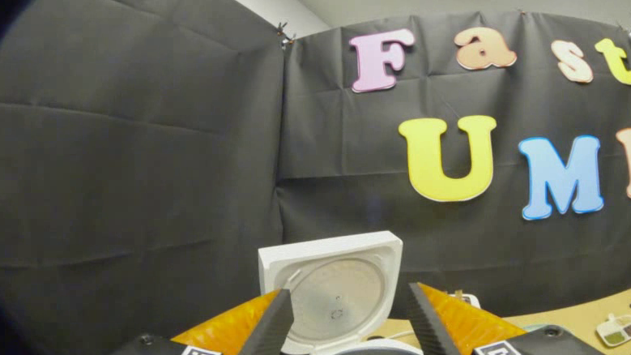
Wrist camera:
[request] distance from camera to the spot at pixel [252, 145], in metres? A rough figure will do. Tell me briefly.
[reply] The z-distance from the camera to the spot at pixel [252, 145] is 1.04 m.
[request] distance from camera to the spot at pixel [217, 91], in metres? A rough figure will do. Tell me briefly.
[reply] The z-distance from the camera to the spot at pixel [217, 91] is 0.89 m.
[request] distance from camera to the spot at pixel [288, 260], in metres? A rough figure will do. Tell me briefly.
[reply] The z-distance from the camera to the spot at pixel [288, 260] is 0.34 m.
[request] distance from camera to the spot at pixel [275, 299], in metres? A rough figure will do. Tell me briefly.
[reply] The z-distance from the camera to the spot at pixel [275, 299] is 0.14 m.
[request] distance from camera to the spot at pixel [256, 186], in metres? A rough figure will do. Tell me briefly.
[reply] The z-distance from the camera to the spot at pixel [256, 186] is 1.03 m.
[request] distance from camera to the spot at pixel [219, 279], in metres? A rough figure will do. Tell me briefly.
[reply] The z-distance from the camera to the spot at pixel [219, 279] is 0.81 m.
